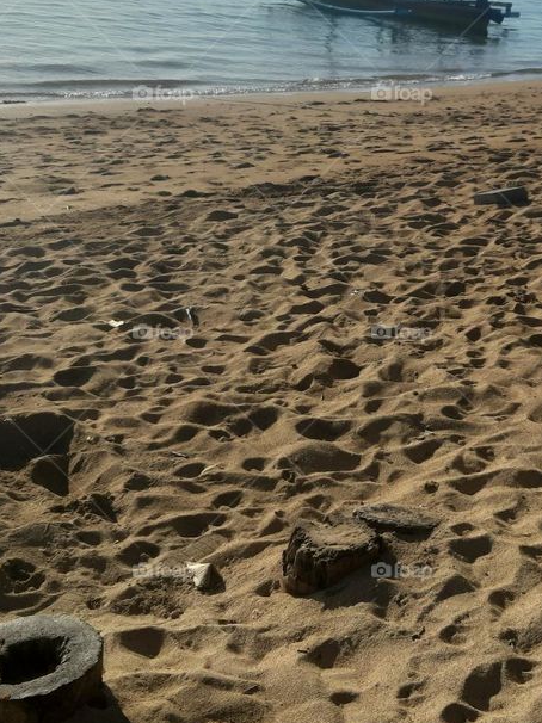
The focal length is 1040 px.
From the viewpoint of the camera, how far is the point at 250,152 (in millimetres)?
12495

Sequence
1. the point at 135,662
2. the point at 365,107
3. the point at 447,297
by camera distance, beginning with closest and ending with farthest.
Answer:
the point at 135,662 < the point at 447,297 < the point at 365,107

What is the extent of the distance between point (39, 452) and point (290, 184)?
5.79 metres

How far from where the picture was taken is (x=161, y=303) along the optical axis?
23.9ft

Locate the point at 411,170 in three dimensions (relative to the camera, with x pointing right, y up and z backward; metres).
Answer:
(1.53, 2.09, -11.18)

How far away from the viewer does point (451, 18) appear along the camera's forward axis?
27741 millimetres

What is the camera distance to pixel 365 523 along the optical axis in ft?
15.0

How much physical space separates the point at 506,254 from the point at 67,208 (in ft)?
13.6

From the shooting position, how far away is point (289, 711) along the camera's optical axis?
3678 millimetres

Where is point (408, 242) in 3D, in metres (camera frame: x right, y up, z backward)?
(1.13, 0.97, -8.45)

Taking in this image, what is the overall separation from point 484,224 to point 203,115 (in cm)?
764

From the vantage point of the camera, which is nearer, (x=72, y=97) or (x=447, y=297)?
(x=447, y=297)

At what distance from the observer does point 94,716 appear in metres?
3.66

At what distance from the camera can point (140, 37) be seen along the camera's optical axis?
901 inches

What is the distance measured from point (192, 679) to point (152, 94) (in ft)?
49.9

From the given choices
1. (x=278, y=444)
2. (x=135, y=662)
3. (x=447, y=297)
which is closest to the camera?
(x=135, y=662)

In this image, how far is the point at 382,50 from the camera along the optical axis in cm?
2523

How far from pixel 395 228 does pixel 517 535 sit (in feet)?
15.6

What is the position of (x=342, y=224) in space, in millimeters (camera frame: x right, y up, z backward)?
(621, 1197, -9052)

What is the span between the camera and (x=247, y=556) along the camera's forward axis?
15.0 ft

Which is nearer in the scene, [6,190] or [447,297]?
[447,297]

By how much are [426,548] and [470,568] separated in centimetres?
22

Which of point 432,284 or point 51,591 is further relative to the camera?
point 432,284
